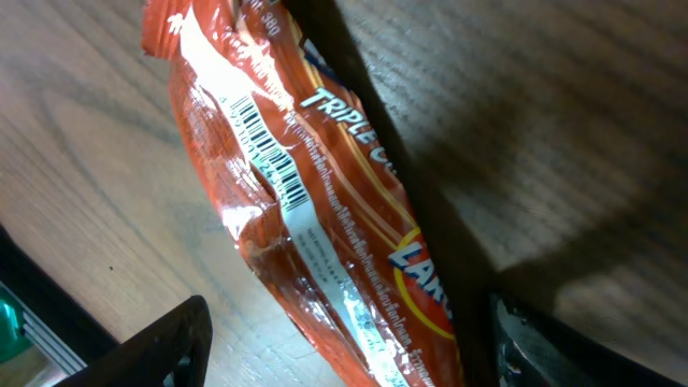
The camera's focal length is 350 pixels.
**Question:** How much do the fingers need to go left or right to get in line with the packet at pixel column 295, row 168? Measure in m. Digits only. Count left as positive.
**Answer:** 0.011

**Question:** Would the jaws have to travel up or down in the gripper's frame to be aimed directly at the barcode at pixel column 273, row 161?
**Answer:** up

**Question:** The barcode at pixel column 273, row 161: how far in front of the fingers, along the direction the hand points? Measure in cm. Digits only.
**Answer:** 0.8

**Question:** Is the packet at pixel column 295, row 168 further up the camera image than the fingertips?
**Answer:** yes

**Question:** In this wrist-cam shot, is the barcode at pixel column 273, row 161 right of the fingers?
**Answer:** no

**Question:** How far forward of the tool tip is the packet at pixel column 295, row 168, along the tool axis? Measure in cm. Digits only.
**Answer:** 0.6

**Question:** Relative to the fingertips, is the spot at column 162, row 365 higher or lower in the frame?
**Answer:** lower

